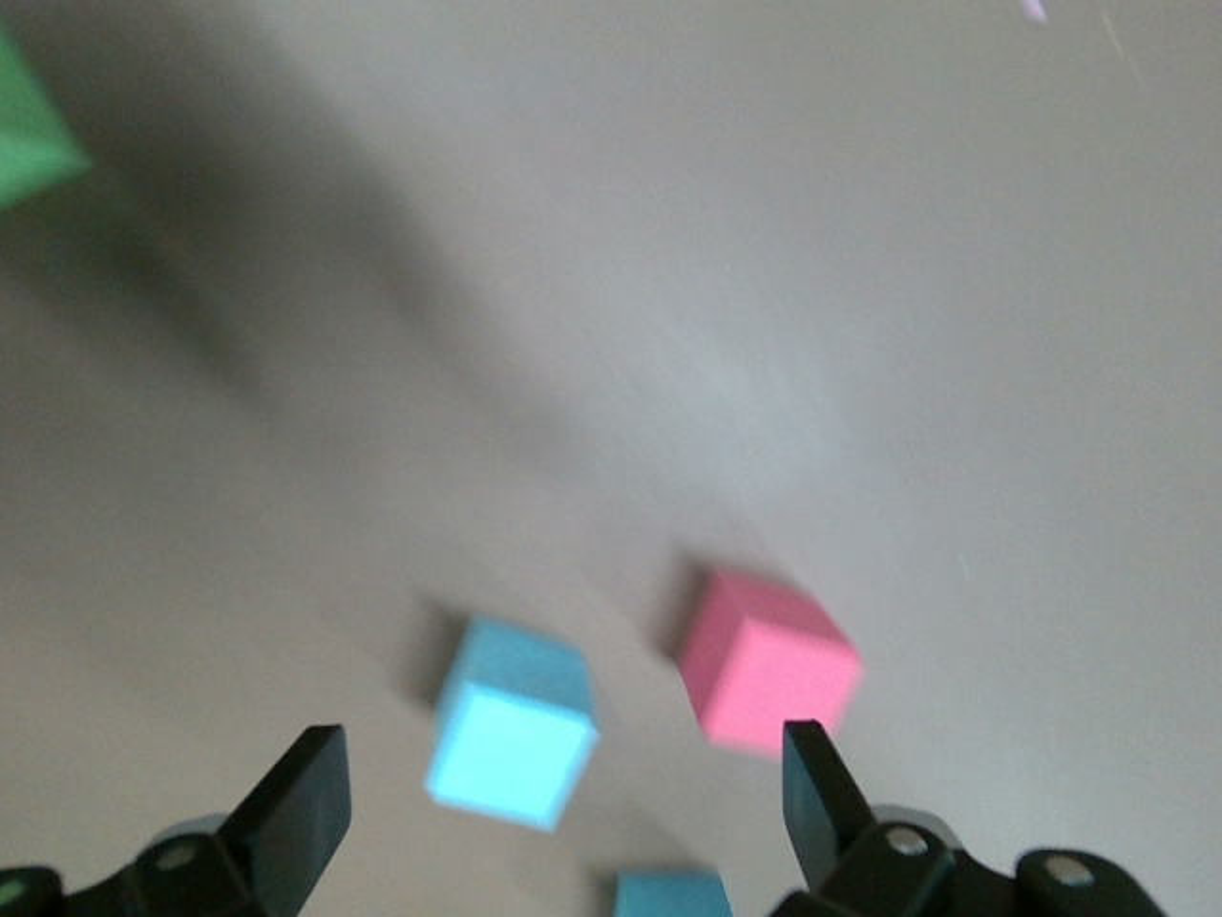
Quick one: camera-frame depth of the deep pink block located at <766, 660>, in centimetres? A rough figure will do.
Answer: 34 centimetres
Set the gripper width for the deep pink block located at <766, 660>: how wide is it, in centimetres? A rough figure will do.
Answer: 8 centimetres
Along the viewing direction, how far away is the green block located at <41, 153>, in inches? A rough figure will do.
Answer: 10 inches
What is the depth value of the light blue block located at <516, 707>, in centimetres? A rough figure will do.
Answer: 32 centimetres
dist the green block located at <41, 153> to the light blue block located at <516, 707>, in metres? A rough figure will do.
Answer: 0.27 metres
